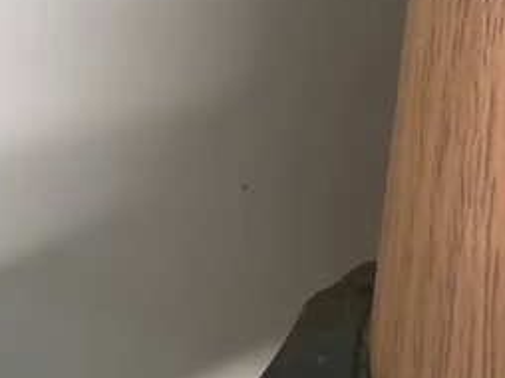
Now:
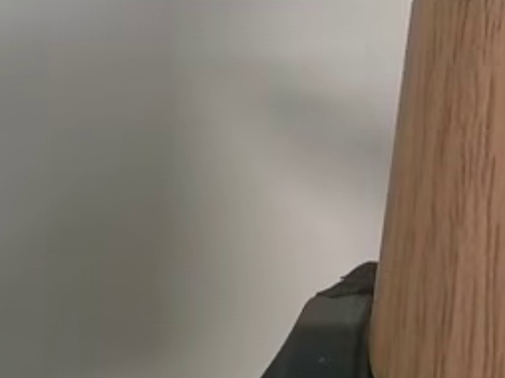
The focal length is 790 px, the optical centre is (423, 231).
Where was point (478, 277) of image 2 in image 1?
moved
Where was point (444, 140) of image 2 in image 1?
moved
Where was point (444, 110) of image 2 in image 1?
moved
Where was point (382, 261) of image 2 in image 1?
on the gripper
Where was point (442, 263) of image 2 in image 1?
moved
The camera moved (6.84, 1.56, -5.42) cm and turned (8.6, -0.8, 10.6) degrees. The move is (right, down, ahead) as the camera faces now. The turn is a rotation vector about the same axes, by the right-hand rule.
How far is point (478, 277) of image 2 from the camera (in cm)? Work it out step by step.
Match in image 1: it moved, so can't triangulate
Depth by eye: about 6.9 cm
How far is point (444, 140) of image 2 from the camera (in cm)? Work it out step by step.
Match in image 1: it moved, so can't triangulate
Depth by eye: about 7.5 cm
